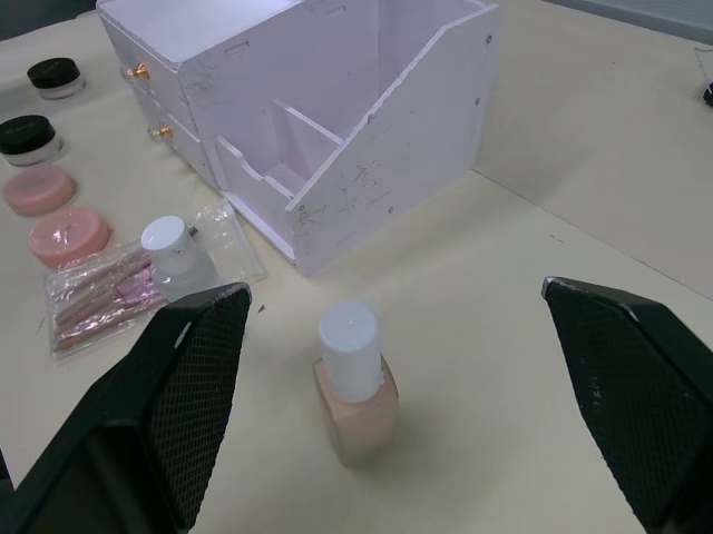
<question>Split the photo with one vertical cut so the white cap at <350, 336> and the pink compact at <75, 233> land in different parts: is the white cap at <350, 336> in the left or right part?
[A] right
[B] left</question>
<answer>[A] right</answer>
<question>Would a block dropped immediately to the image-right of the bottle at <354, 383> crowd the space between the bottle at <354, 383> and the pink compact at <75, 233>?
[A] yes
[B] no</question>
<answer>[B] no</answer>
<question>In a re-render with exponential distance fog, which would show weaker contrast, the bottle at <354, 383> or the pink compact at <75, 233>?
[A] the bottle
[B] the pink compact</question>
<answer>[B] the pink compact</answer>
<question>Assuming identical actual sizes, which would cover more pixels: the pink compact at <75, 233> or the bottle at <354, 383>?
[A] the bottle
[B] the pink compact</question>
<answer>[A] the bottle</answer>
